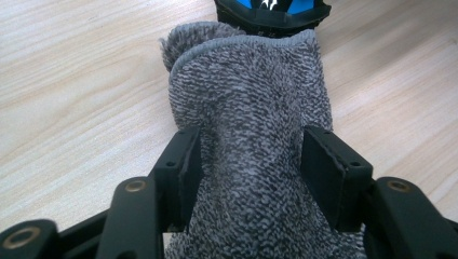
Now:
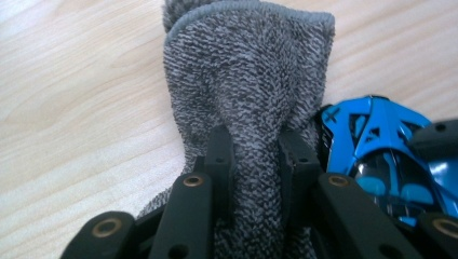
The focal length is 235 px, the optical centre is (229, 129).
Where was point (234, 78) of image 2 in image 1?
moved
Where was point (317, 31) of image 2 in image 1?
moved
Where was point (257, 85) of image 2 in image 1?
moved
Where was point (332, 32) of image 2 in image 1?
moved
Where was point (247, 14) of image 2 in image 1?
moved
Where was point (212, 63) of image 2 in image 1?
moved
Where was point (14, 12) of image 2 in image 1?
out of view
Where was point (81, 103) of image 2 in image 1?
out of view
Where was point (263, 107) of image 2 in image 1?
moved
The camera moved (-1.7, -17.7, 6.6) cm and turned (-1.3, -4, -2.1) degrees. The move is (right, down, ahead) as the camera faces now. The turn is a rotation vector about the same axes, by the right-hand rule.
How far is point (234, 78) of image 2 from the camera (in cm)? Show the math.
Same point in image 1: it moved, so can't triangulate
Depth by eye ≈ 8.5 cm
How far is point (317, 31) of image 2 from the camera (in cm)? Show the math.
Same point in image 1: it moved, so can't triangulate
Depth by eye ≈ 9.8 cm
